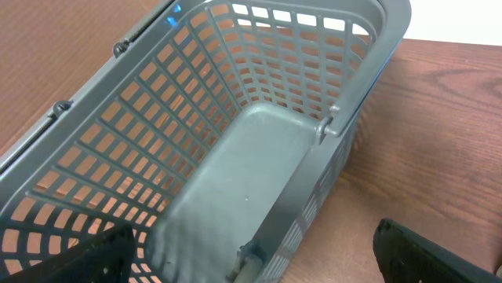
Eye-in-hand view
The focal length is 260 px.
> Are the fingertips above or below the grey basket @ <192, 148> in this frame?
below
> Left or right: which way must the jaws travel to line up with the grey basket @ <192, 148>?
left
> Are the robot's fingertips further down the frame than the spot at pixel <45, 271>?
no
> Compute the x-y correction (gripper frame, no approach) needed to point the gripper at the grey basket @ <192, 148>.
left by 11.1cm; down by 14.4cm
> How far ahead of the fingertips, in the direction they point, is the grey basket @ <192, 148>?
34.1cm
